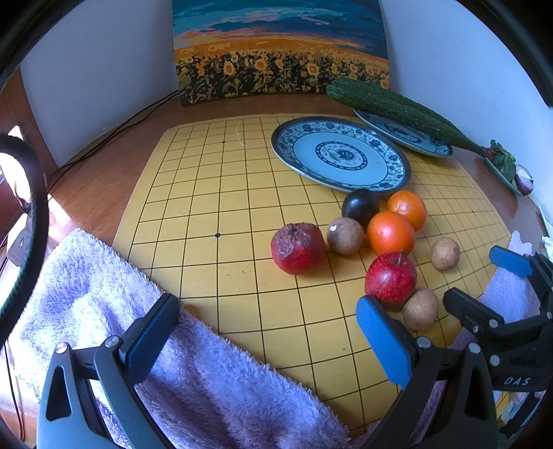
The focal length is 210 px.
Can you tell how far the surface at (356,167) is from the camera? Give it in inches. About 7.4 inches.
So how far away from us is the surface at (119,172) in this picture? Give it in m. About 0.208 meters.
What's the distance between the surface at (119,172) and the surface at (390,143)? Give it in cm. About 33.1 centimeters.
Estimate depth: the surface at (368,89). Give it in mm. About 253 millimeters.
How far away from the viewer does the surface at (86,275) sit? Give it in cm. About 11.0 centimeters.
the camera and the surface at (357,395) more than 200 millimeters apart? Nope.
